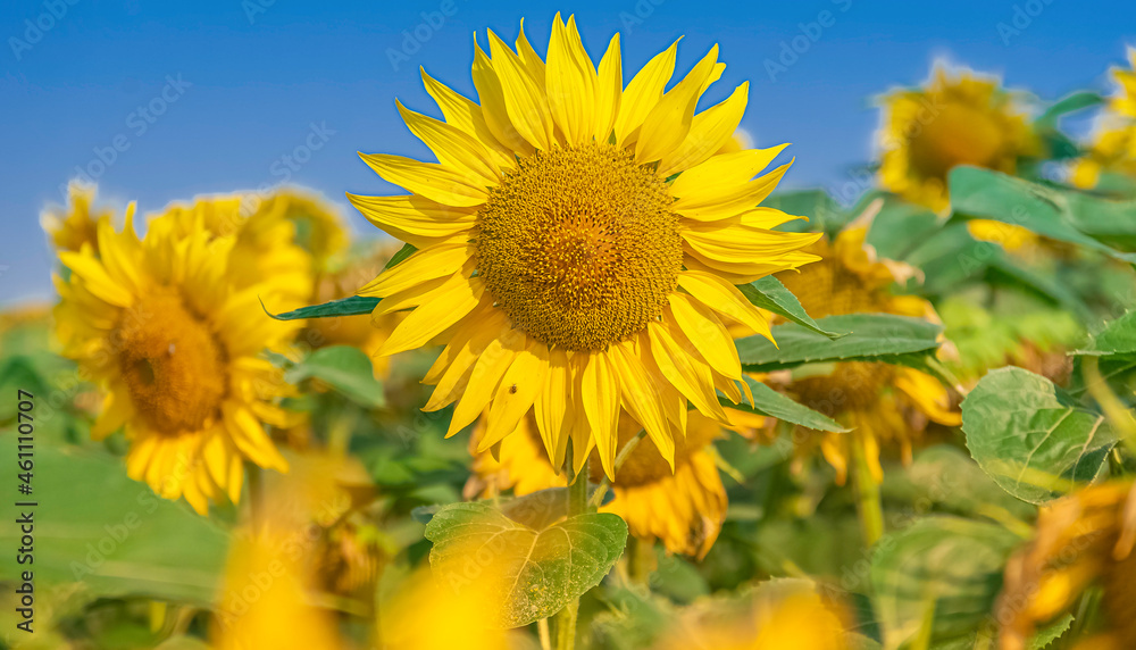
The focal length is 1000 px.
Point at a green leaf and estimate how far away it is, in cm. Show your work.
Position in the image: (844, 348)
Opposite edges: (737, 352), (940, 330)
Apparent size = √((940 - 737)² + (352 - 330)²) = 204 px
True size ≈ 10.9 cm
Depth = focal length · true size / apparent size = 1000 · 10.9 / 204 = 53.4 cm
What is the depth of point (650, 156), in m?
0.477
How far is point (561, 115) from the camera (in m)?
0.477
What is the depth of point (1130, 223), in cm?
67.4
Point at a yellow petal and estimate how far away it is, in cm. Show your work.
Position in the image: (570, 83)
Opposite edges: (559, 14), (577, 143)
Apparent size = √((577 - 559)² + (143 - 14)²) = 130 px
True size ≈ 6.1 cm
Depth = focal length · true size / apparent size = 1000 · 6.1 / 130 = 46.9 cm
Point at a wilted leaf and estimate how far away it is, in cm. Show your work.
Position in the image: (524, 556)
Opposite edges: (431, 551), (615, 563)
Apparent size = √((615 - 431)² + (563 - 551)²) = 184 px
True size ≈ 8.2 cm
Depth = focal length · true size / apparent size = 1000 · 8.2 / 184 = 44.6 cm
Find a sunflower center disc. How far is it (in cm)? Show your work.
Position in the image: (579, 247)
Opposite edges: (554, 344), (604, 144)
Apparent size = √((604 - 554)² + (344 - 144)²) = 206 px
True size ≈ 9.9 cm
Depth = focal length · true size / apparent size = 1000 · 9.9 / 206 = 48.1 cm
